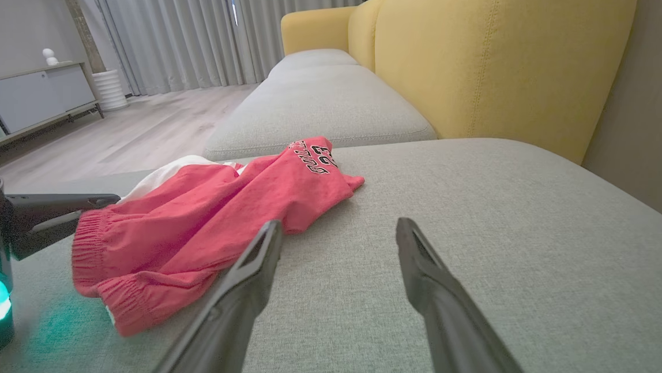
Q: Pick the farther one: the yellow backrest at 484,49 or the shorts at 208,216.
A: The yellow backrest
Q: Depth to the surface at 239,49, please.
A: Roughly 339.4 cm
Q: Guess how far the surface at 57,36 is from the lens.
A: Roughly 257.7 cm
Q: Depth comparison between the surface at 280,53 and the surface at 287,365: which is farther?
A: The surface at 280,53
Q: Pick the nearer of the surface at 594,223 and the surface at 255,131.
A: The surface at 594,223
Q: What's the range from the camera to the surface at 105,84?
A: Roughly 275.7 cm
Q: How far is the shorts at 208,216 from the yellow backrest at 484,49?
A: Roughly 56.3 cm
